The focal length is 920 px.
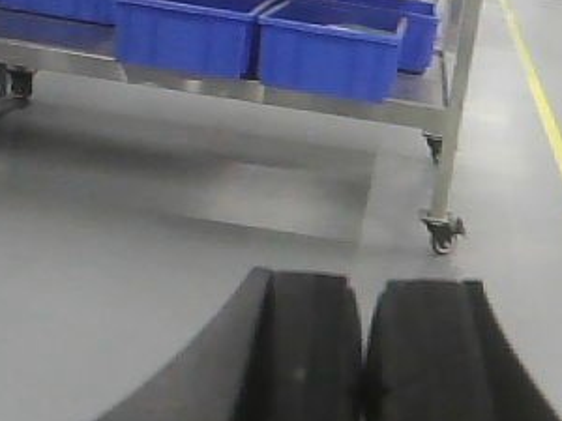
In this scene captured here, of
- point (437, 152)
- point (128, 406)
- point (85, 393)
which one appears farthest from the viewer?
point (437, 152)

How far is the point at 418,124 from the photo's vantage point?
221.7 centimetres

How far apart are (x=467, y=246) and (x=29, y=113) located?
1415 mm

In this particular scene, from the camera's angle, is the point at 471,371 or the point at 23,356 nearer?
the point at 471,371

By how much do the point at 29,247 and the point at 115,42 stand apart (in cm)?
57.7

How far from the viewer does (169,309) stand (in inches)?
77.77

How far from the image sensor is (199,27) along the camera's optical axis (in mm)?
2131

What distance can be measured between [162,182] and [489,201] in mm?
951

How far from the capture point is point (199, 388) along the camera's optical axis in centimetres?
8.6

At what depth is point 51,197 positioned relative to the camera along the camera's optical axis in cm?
239.1

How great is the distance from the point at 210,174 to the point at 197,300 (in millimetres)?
685

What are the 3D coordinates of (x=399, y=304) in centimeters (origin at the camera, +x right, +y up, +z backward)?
(1.3, -1.0, -9.9)

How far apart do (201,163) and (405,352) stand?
2.622 m

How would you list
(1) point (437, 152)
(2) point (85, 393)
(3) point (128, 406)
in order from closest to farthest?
(3) point (128, 406) < (2) point (85, 393) < (1) point (437, 152)

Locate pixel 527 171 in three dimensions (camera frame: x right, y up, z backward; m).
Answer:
(0.800, 0.125, -2.978)

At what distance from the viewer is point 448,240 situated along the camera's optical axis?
2.334 metres

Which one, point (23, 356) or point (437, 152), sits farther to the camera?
point (437, 152)

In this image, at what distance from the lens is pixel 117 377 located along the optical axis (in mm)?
1753

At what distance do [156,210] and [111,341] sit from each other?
596 mm

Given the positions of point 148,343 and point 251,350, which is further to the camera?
point 148,343

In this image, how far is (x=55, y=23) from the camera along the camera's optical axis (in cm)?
246.6

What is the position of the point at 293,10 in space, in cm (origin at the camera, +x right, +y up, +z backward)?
(3.1, 55.6, -254.2)

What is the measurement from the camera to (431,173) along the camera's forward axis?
9.278ft
